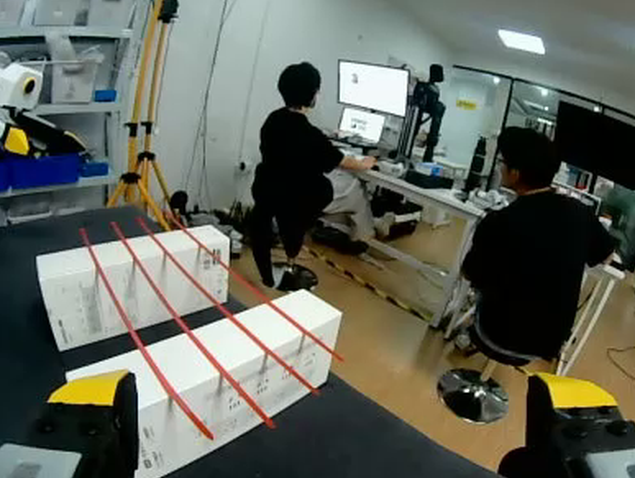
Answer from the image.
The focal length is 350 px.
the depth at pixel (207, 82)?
The depth is 2.450 meters.
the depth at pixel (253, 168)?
The depth is 3.136 meters.
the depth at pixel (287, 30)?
The depth is 2.783 meters.
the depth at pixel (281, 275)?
The depth is 2.143 meters.
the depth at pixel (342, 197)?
The depth is 2.026 meters.
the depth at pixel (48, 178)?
The depth is 1.411 meters.
